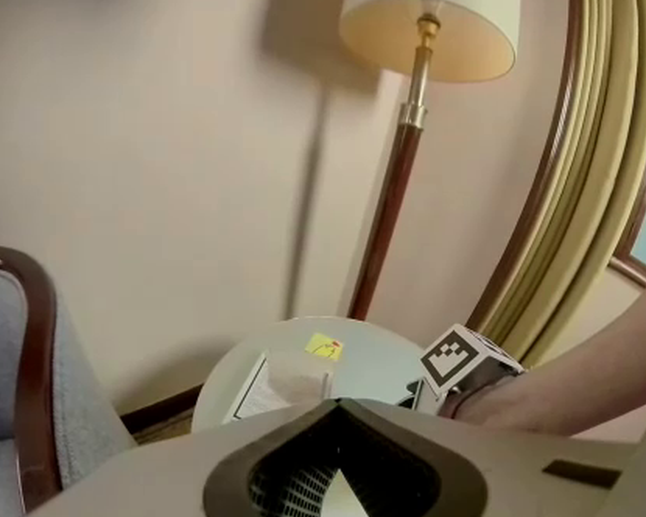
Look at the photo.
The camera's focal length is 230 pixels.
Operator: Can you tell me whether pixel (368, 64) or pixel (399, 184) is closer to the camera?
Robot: Pixel (399, 184)
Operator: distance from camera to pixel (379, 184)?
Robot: About 97.2 cm
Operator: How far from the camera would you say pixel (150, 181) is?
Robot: About 43.1 cm
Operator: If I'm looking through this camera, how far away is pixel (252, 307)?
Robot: About 79.7 cm
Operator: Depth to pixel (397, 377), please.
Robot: About 40.7 cm
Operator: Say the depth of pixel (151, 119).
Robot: About 38.1 cm
